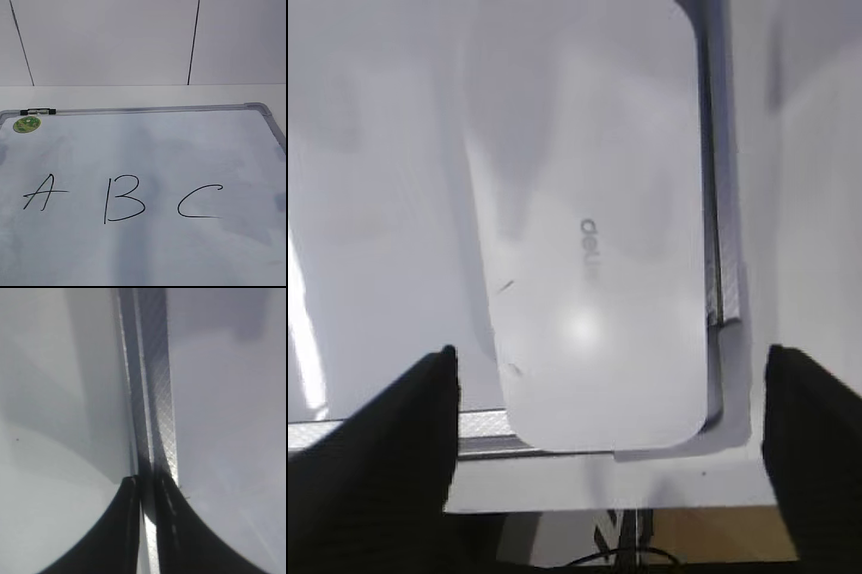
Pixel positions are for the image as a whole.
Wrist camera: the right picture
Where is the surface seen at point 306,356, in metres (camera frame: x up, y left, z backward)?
(-0.026, 0.100, -0.229)

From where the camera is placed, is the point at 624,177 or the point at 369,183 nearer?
the point at 624,177

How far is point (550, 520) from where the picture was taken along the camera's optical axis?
0.852ft

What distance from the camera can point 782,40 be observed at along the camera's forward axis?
0.178 metres

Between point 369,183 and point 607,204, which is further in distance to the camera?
point 369,183

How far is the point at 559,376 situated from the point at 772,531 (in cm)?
13.2

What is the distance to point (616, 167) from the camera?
15.8 cm

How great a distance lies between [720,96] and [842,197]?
5.4cm

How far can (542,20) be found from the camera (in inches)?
6.06

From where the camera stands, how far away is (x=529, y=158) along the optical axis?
161mm

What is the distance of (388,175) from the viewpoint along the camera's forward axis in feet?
0.665

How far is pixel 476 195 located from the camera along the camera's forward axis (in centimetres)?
16.6

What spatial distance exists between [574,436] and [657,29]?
123 millimetres

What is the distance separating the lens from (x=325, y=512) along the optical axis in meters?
0.071

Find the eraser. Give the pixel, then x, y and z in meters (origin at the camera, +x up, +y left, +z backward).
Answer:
(589, 239), at (0.013, -0.004, -0.164)

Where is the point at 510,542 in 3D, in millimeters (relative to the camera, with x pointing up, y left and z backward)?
(-112, 28, -267)

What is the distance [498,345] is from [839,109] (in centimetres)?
13.2
